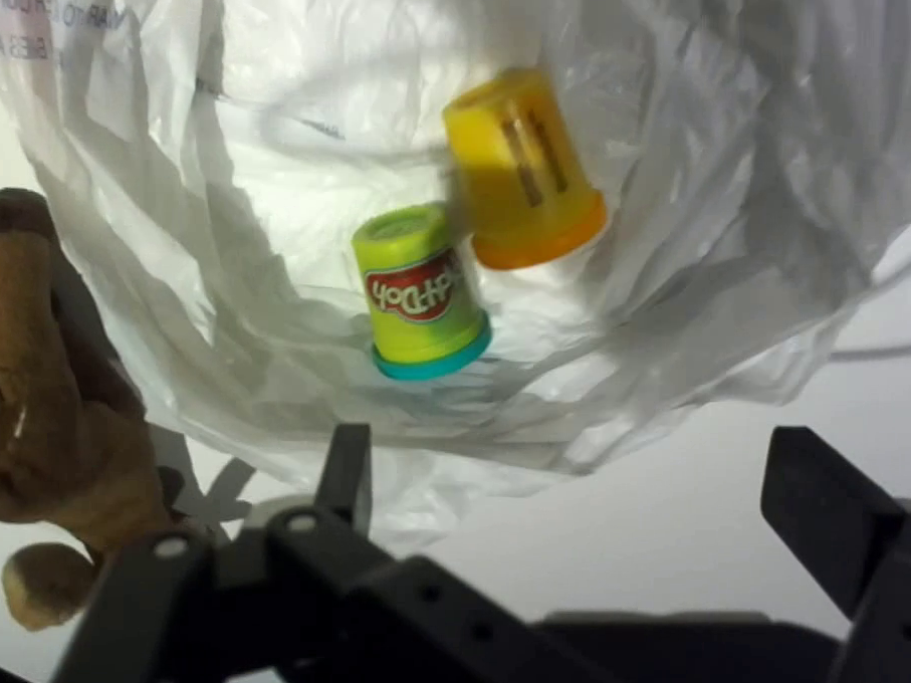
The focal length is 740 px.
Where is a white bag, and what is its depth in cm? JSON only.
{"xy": [225, 106], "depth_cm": 26.4}
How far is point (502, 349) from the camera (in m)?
0.317
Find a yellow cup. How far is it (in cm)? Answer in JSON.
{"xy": [537, 212], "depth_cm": 24.8}
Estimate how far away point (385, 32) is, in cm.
24.9
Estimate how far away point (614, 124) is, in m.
0.266
